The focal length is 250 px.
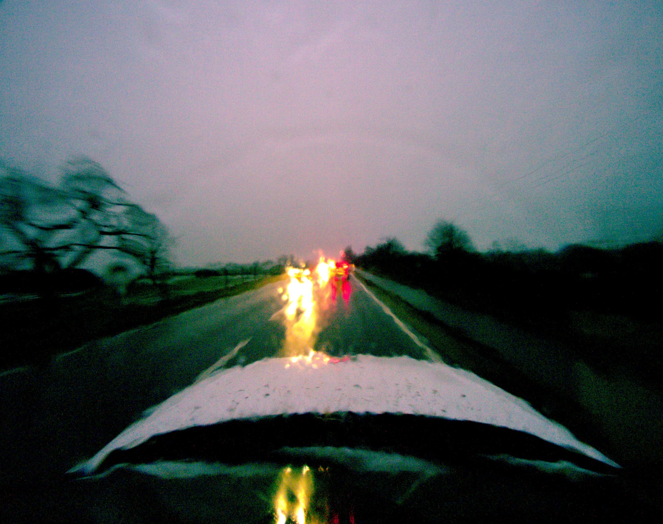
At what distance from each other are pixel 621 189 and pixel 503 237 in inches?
191

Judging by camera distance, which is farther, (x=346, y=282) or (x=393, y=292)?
(x=346, y=282)

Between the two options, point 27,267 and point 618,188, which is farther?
point 27,267

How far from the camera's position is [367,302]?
29.7ft

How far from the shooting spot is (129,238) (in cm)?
1579

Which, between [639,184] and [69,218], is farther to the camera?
[69,218]

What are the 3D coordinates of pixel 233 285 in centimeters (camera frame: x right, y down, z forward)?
(-916, 217, 2216)

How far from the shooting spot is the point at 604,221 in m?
5.81

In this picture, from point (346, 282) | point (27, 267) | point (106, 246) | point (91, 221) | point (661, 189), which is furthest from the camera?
point (346, 282)

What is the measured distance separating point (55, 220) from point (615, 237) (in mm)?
24043

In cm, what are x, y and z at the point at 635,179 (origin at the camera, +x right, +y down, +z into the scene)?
(645, -173, 534)

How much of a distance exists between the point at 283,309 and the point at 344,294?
13.1 meters

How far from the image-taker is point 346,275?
21156mm

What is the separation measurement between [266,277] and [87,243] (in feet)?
62.7

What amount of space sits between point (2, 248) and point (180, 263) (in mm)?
8202

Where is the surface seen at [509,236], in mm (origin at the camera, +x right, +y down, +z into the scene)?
(7028, -948, 10061)

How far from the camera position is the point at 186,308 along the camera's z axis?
10.3 m

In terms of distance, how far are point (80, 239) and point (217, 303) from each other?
10.3 metres

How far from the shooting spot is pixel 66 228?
14.3 meters

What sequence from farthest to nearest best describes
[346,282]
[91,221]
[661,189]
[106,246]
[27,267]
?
[346,282]
[106,246]
[91,221]
[27,267]
[661,189]

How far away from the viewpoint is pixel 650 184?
554 cm

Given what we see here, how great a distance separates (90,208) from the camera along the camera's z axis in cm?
1318

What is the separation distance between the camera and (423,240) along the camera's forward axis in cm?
2498
